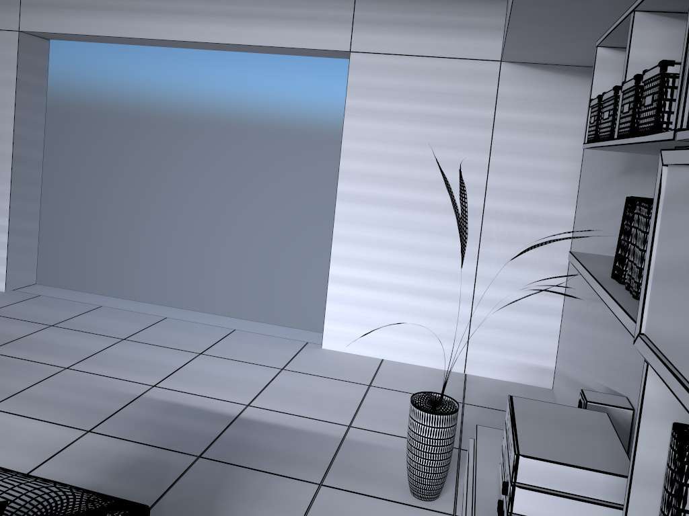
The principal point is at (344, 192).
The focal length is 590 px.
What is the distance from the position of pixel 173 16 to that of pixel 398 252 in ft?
8.24

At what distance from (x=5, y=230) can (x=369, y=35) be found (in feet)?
11.5

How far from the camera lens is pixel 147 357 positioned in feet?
13.0

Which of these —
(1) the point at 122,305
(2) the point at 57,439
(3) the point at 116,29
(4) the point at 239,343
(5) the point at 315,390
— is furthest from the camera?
(1) the point at 122,305

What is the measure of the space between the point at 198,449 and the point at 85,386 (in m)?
0.98

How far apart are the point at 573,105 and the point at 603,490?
2.86 metres

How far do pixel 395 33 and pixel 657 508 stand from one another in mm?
3511

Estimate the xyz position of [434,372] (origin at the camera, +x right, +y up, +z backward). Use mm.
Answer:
(639, -1284, -4216)

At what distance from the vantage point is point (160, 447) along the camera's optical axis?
2877 mm

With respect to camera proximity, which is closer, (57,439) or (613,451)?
(613,451)

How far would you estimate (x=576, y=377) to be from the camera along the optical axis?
11.0ft

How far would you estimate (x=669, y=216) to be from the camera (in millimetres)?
1115

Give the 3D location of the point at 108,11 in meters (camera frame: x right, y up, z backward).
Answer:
(-1.88, 1.44, -4.73)

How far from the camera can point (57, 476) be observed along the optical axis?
2.57 metres

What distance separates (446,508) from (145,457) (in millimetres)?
1400

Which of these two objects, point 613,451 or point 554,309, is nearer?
point 613,451

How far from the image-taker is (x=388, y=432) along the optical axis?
10.7 ft

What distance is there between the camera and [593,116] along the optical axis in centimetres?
212

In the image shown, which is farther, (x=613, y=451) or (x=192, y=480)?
(x=192, y=480)

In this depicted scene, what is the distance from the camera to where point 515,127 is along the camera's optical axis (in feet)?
13.4

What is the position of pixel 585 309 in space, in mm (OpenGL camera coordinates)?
(1346, -655, -3310)

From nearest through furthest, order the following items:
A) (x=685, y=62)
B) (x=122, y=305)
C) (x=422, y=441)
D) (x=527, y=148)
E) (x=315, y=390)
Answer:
(x=685, y=62) < (x=422, y=441) < (x=315, y=390) < (x=527, y=148) < (x=122, y=305)

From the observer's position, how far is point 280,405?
3459mm
